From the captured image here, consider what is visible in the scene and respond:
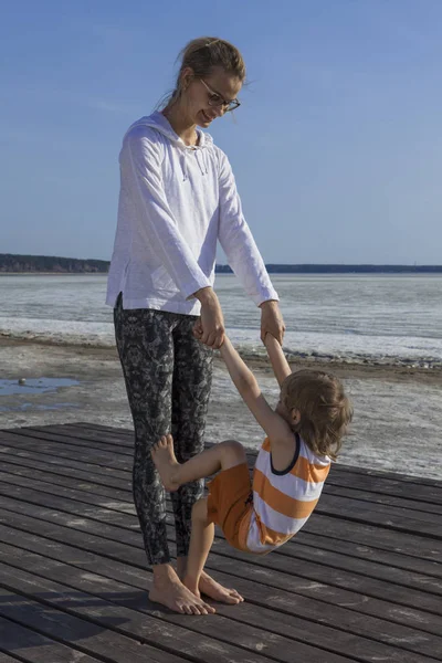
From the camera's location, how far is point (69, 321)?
27.5 m

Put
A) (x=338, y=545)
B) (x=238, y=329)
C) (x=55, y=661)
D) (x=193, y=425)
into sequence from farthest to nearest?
(x=238, y=329) > (x=338, y=545) > (x=193, y=425) > (x=55, y=661)

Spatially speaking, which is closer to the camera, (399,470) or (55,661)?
(55,661)

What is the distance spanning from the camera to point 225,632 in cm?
286

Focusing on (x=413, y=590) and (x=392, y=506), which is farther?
(x=392, y=506)

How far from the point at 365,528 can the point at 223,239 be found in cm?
176

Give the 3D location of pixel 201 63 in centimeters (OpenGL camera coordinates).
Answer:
(-6, 89, -283)

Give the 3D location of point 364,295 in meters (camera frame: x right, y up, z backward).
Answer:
(8.86, 2.22, -52.94)

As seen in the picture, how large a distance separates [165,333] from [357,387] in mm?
9817

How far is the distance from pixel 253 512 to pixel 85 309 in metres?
32.4

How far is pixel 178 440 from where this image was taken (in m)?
3.19

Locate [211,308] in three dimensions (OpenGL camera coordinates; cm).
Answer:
(-3, 7, -267)

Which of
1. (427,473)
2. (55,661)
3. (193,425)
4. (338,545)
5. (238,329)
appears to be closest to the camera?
(55,661)

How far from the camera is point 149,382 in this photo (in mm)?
2941

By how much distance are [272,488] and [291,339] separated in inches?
707

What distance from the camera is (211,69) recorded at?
2.81m

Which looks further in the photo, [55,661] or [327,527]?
[327,527]

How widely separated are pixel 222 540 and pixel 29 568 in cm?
93

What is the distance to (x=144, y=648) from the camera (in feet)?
8.96

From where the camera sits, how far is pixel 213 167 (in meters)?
3.16

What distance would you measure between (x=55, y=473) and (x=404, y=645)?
120 inches

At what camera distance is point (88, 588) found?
327 centimetres

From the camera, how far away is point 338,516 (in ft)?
14.3
